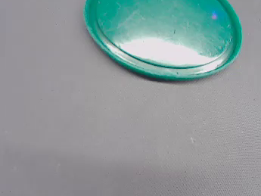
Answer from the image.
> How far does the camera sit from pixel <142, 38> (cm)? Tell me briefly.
Pixel <142, 38> sits 9.6 centimetres from the camera.
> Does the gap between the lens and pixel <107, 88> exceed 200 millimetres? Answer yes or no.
no
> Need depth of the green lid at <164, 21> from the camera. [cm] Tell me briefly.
In this image, the depth of the green lid at <164, 21> is roughly 9.8 centimetres.
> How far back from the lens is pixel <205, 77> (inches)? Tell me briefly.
Relative to the camera, pixel <205, 77> sits at a depth of 3.7 inches.
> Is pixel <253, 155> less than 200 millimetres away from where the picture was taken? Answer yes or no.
yes
